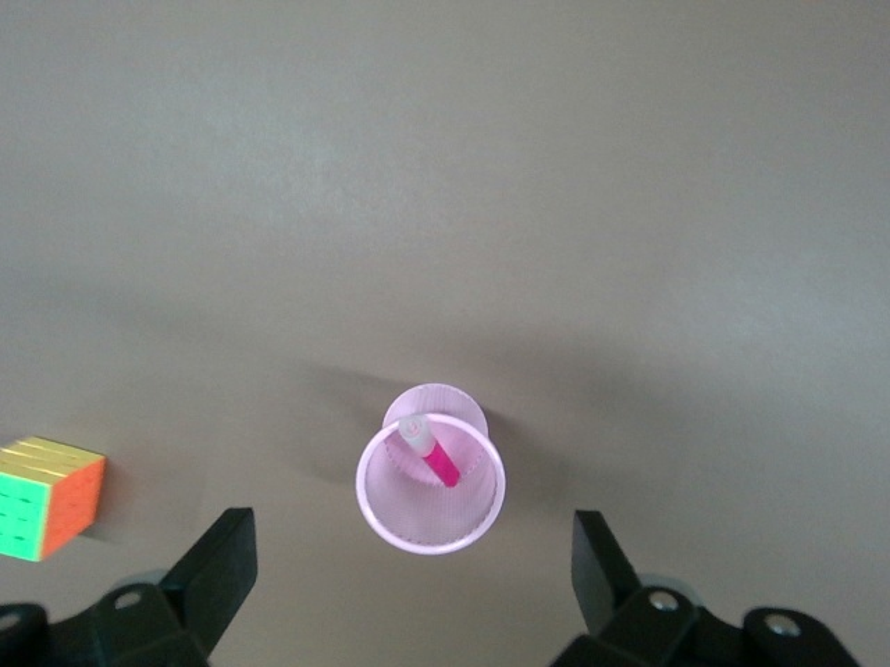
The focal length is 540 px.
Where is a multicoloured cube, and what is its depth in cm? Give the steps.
Position in the image: (50, 480)
Edges: (52, 442), (52, 550)
Size in pixels = 550 − 442 = 108 px
True size ≈ 8.2 cm
Distance = focal length × true size / size in pixels = 540 × 8.2 / 108 = 41.0 cm
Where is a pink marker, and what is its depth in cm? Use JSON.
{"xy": [412, 427], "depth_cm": 32.2}
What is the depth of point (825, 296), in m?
0.403
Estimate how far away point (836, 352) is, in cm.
40.9
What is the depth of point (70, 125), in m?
0.392
